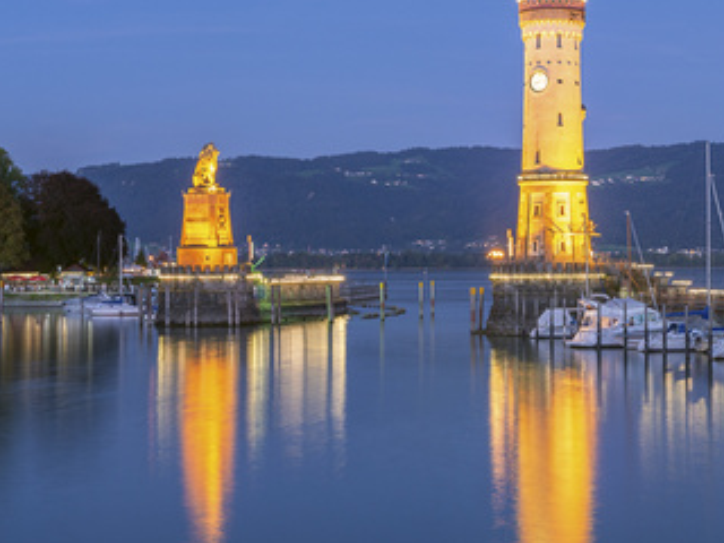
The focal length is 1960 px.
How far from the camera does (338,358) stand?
6600cm

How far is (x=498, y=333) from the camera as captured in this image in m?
77.5

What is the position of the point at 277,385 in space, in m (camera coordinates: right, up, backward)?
(-2.21, -3.13, -54.42)

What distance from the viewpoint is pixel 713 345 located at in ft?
189

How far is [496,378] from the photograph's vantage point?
2210 inches

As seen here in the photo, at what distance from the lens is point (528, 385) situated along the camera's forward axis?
53015mm

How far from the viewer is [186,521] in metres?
28.7

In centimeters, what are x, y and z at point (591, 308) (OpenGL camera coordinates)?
(809, -130, -6778)

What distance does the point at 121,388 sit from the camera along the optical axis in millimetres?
53326

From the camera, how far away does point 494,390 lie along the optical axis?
5212 centimetres

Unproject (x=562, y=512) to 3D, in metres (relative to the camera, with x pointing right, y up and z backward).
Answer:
(3.03, -3.60, -29.07)

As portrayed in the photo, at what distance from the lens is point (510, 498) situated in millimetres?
30718
